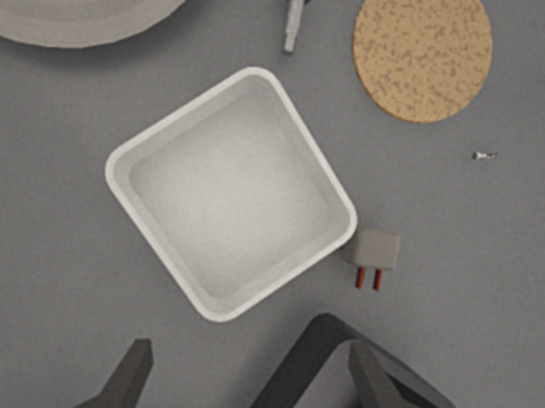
Checking the coaster located at (421, 44) against the charger located at (371, 253), the farther from the camera turns out to be the coaster.
The camera is separated from the tray located at (232, 193) by eight inches.
Pixel (381, 290) lies at roughly nine inches from the camera.
Pixel (104, 357) lies at roughly eight inches from the camera.
Pixel (205, 108) lies at roughly seven inches from the camera.
The range from the camera to pixel (163, 133) is seven inches.
